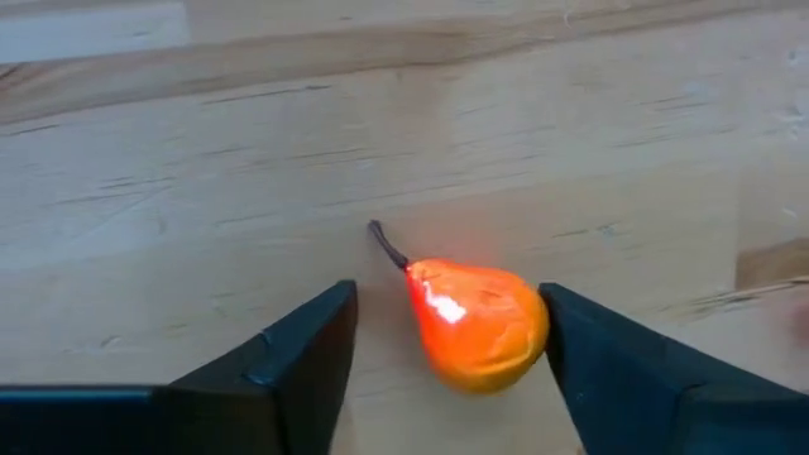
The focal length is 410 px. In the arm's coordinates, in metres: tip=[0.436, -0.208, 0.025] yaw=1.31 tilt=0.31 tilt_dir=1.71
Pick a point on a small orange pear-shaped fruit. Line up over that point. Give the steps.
Small orange pear-shaped fruit: at (480, 327)
Where the gripper would land: (444, 301)
Gap right in the image ≈ -0.001 m
Gap up in the image ≈ 0.002 m
Image right, in the arm's axes = (cos(yaw), sin(yaw)) = (cos(1.31), sin(1.31)) = (0.258, 0.966)
Image up, in the arm's axes = (-sin(yaw), cos(yaw)) = (-0.966, 0.258)
Move = gap right × image right + gap up × image up = -0.001 × (0.258, 0.966) + 0.002 × (-0.966, 0.258) = (-0.002, 0.000) m
Target = tip + move = (0.436, -0.208) + (-0.002, 0.000) = (0.434, -0.208) m
Length of the move = √((-0.002)² + 0.000²) = 0.002 m
Lined up to begin with (within 0.02 m)? 0.002 < 0.02, so yes
